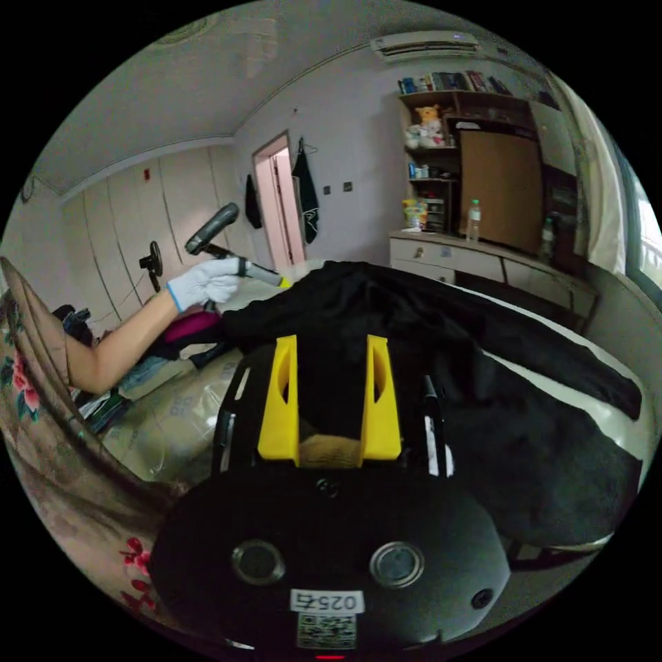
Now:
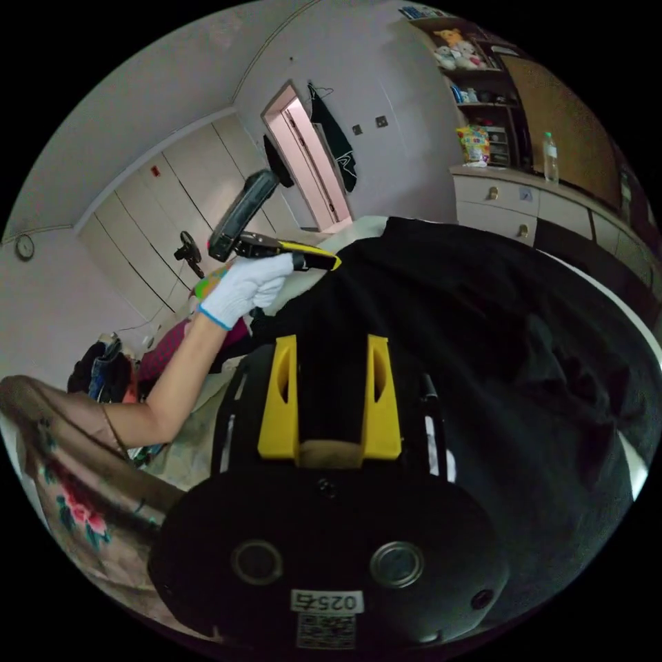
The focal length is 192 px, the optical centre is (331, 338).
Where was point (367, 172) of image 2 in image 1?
[326, 229]
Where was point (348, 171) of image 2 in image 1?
[311, 225]
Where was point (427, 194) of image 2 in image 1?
[372, 254]
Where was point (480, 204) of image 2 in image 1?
[409, 261]
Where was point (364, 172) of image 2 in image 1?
[324, 228]
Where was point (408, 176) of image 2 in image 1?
[360, 237]
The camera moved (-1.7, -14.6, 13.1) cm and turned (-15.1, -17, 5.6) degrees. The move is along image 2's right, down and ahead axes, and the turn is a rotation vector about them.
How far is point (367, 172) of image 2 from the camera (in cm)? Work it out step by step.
In image 1: (326, 229)
Lens distortion: too large to triangulate
Estimated depth ≈ 164.5 cm
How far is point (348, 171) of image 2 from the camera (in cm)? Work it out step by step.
In image 1: (311, 225)
Lens distortion: too large to triangulate
Estimated depth ≈ 173.0 cm
